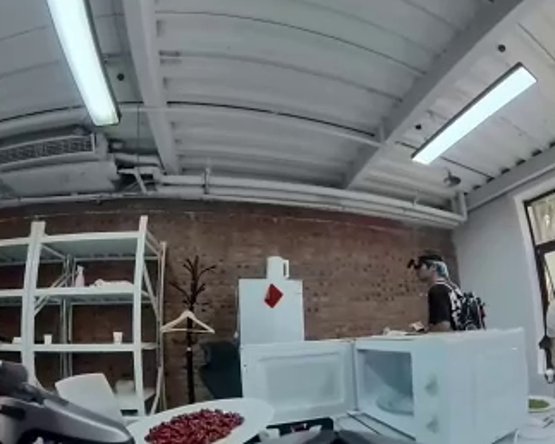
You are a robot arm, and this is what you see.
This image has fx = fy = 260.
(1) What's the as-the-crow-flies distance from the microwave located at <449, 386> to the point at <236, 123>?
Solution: 7.9 ft
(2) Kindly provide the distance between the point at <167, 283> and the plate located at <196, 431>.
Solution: 8.1 ft
